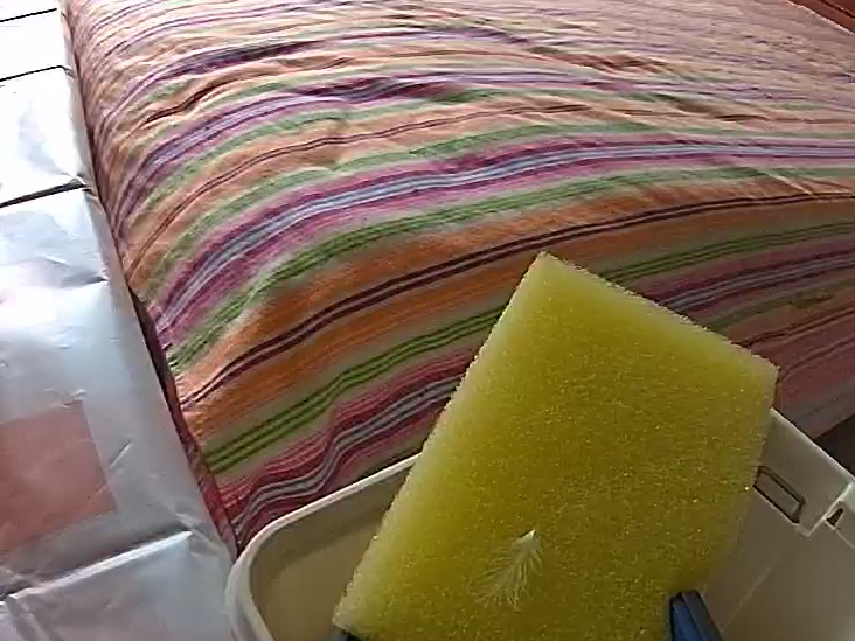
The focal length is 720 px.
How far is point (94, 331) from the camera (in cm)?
26.1
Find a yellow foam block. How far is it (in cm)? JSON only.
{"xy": [582, 480], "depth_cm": 12.4}
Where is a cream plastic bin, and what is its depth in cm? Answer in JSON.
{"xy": [815, 596], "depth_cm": 28.8}
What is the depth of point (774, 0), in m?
1.708
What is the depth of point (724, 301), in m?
0.516
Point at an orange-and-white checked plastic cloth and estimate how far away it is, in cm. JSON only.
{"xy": [11, 559], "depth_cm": 18.2}
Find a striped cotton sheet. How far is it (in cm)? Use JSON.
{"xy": [348, 127], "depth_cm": 42.1}
